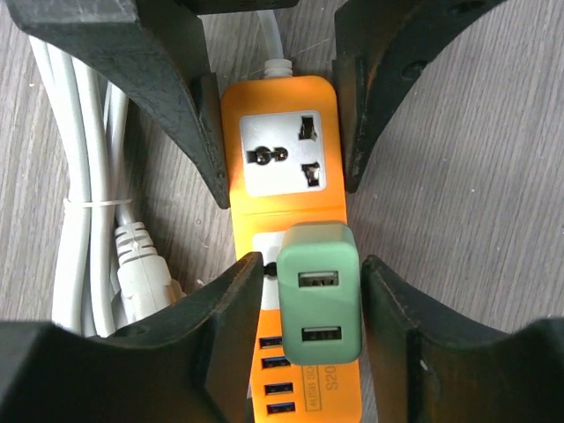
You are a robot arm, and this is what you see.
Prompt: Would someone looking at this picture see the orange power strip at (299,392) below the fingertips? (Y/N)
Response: Y.

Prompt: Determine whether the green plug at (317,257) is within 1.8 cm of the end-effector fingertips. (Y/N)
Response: N.

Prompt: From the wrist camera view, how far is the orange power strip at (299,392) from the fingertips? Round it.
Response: 2 in.

